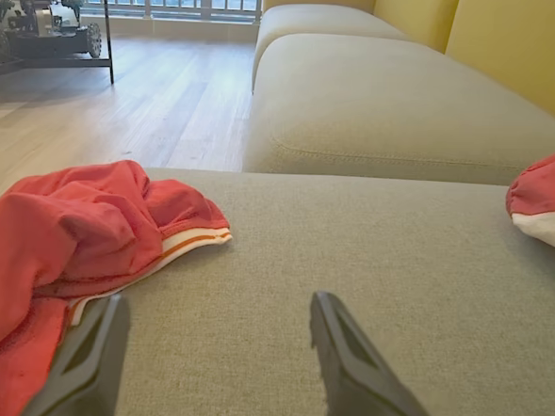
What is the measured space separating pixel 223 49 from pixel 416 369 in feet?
11.128

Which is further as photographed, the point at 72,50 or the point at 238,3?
the point at 238,3

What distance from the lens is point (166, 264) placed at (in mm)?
314

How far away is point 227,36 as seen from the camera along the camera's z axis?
3821mm

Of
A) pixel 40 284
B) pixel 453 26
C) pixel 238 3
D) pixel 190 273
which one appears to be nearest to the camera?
pixel 40 284

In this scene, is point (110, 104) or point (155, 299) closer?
point (155, 299)

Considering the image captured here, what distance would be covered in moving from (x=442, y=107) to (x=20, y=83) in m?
2.122

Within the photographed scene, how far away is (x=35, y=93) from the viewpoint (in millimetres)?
2067

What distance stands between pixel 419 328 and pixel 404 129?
512mm

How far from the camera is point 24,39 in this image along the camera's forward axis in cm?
255.5

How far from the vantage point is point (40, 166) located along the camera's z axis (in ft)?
4.563

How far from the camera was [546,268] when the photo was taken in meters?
0.355

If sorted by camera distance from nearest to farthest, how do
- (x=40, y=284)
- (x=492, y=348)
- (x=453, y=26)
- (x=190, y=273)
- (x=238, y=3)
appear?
(x=40, y=284) → (x=492, y=348) → (x=190, y=273) → (x=453, y=26) → (x=238, y=3)

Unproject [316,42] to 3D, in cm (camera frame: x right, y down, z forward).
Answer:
(10.7, -48.0, 144.2)

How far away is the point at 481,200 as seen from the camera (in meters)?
0.464

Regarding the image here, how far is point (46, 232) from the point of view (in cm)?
23.5

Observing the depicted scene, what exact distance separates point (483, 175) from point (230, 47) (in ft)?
10.018

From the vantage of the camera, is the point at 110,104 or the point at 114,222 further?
the point at 110,104

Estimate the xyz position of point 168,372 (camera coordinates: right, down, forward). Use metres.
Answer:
(-0.059, 0.089, 0.235)

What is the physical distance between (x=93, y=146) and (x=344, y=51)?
0.872 m

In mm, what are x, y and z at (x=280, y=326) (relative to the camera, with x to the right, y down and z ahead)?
(2, 71, 274)

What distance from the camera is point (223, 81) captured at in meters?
2.542

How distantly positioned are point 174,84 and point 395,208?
7.209 feet
